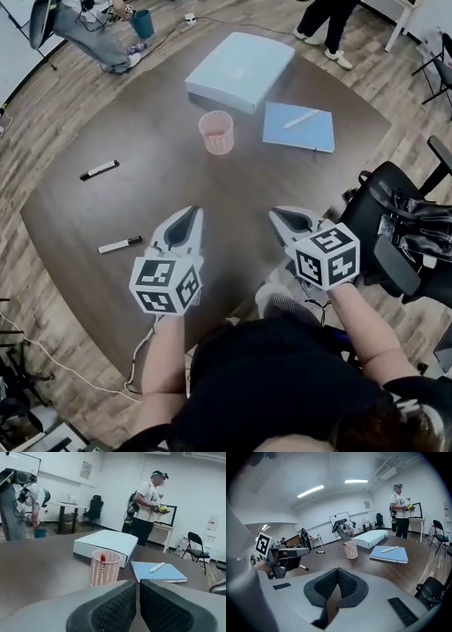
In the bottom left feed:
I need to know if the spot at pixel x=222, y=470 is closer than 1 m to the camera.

No

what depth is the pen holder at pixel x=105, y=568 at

~0.32 m

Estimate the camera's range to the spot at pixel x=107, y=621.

~0.08 m

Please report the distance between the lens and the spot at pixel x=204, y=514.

~2.61 m

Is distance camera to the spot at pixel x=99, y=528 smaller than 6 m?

Yes

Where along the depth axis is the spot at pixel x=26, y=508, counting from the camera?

~1.78 m

